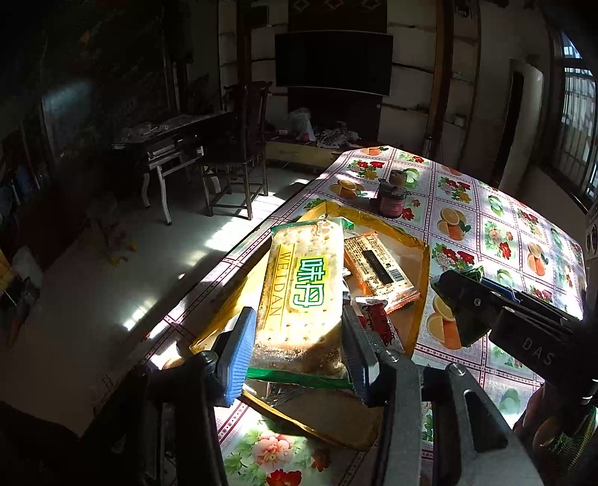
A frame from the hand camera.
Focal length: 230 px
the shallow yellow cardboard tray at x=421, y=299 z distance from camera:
0.25 metres.
